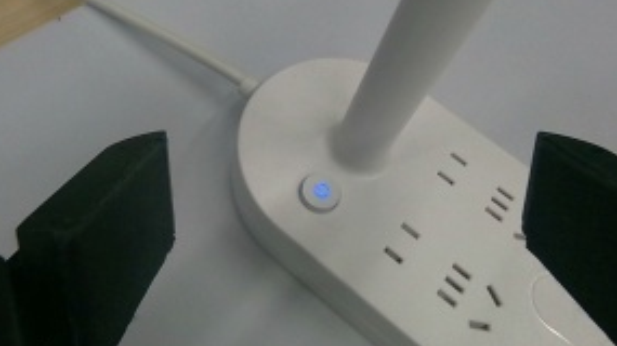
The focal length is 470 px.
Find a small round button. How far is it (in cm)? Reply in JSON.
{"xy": [319, 189], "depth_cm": 18.1}
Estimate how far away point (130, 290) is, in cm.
8.1
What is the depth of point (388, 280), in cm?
17.0
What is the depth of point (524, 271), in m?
0.183
